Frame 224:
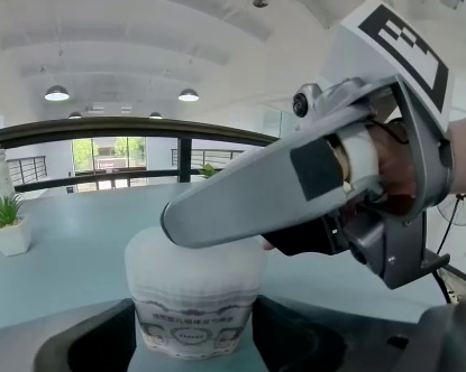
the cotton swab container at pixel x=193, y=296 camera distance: 6.0 centimeters
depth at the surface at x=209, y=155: 598.0 centimeters
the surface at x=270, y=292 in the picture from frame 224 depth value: 15.5 centimeters
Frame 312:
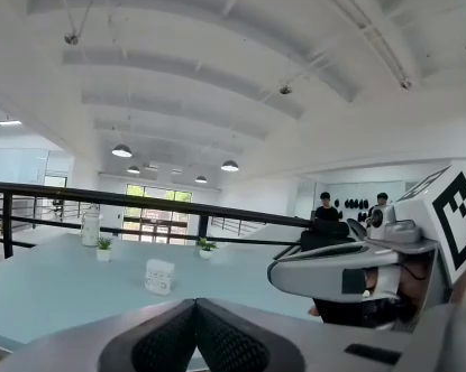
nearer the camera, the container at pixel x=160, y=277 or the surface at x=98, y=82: the container at pixel x=160, y=277
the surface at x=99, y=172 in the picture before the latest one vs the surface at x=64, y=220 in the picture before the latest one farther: the surface at x=99, y=172 in the picture before the latest one
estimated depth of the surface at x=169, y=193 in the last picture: 659.8 centimeters
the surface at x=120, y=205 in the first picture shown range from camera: 35.1 centimeters
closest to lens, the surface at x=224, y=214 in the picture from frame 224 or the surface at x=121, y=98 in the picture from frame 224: the surface at x=224, y=214 in the picture from frame 224
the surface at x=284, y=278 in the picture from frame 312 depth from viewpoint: 12.2 centimeters
